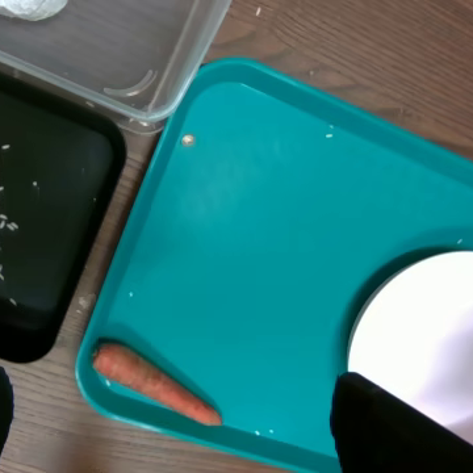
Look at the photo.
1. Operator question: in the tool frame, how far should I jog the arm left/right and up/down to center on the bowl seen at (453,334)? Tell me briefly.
It's 0.251 m to the right and 0.172 m down.
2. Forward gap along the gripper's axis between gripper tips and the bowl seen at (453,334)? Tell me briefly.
0.233 m or so.
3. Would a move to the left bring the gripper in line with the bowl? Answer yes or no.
no
